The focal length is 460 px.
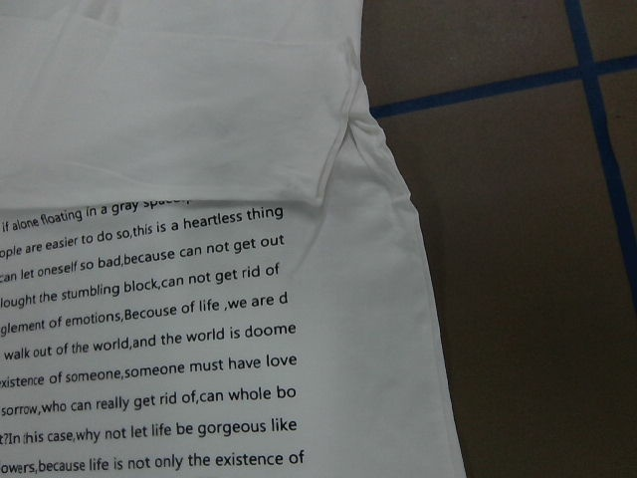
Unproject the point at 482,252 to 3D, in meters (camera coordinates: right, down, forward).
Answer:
(0.112, 0.010, 0.318)

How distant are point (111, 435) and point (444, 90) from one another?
1.197 ft

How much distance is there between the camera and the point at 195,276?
0.362m

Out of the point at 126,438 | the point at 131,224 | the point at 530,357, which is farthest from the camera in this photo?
the point at 131,224

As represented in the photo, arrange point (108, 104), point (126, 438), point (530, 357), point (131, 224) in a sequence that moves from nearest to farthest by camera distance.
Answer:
1. point (530, 357)
2. point (126, 438)
3. point (131, 224)
4. point (108, 104)

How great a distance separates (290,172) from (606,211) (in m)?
0.222

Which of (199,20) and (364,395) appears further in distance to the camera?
(199,20)

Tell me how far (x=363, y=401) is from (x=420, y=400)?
3.8 centimetres

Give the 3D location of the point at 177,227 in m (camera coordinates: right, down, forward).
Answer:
(-0.114, -0.008, 0.371)

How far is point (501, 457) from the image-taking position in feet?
0.968

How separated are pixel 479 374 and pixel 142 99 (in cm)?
34.9

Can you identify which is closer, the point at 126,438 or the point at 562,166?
the point at 562,166

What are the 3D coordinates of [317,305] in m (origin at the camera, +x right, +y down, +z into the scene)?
(-0.002, 0.050, 0.337)

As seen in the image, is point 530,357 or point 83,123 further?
point 83,123

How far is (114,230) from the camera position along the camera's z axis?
0.384 metres

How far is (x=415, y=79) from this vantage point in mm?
350

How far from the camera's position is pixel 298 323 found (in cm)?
33.8

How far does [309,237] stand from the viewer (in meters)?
0.346

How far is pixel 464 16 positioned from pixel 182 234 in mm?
276

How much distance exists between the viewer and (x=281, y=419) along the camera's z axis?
328 mm

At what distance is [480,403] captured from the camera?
30.3 cm

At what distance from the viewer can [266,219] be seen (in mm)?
356

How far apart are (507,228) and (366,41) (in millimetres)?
181
